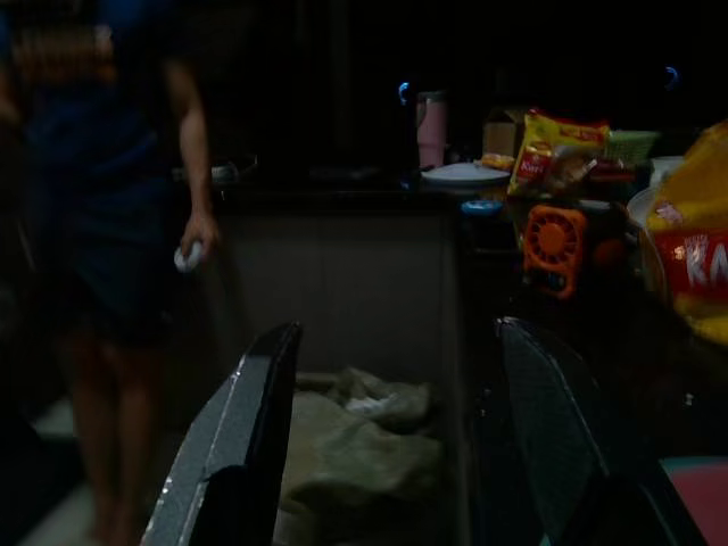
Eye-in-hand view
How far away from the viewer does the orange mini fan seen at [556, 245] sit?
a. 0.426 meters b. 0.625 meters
a. 0.426 meters
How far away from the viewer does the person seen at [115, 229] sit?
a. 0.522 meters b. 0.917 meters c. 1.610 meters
b. 0.917 meters
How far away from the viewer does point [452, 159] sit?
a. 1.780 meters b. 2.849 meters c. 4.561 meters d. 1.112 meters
d. 1.112 meters
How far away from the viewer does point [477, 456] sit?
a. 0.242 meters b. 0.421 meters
a. 0.242 meters
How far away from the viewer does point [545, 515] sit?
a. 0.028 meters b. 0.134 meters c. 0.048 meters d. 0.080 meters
d. 0.080 meters
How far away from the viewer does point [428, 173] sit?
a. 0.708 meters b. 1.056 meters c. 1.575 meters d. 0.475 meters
b. 1.056 meters
